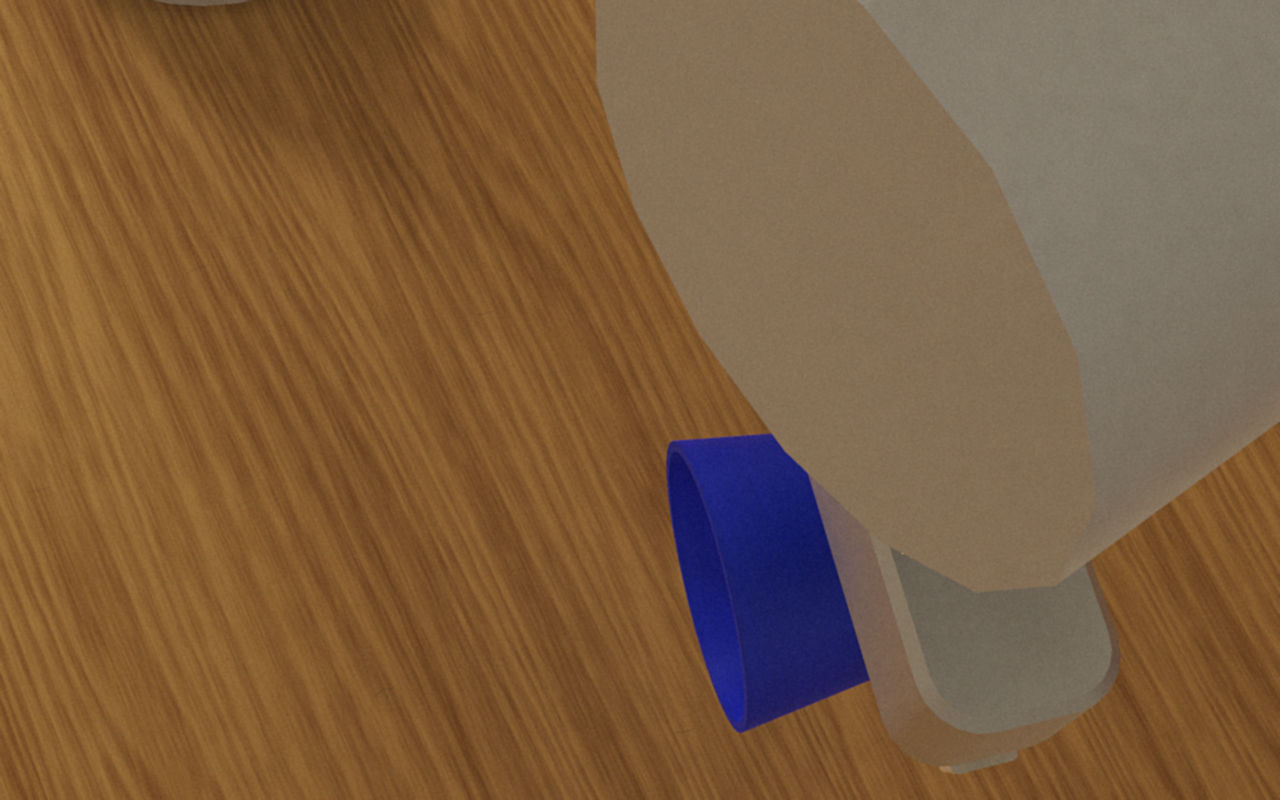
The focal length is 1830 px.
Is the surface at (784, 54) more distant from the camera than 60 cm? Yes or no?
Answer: no
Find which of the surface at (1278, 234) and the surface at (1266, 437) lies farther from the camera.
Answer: The surface at (1266, 437) sits farther back.
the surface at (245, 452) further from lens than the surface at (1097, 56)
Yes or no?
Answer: yes
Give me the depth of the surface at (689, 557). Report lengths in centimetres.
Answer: Around 54.6 cm.
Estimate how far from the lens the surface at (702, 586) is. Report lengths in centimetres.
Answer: Looks like 54.6 cm.
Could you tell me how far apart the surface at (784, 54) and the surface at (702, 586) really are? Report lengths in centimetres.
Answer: I'd say 32.9 cm.
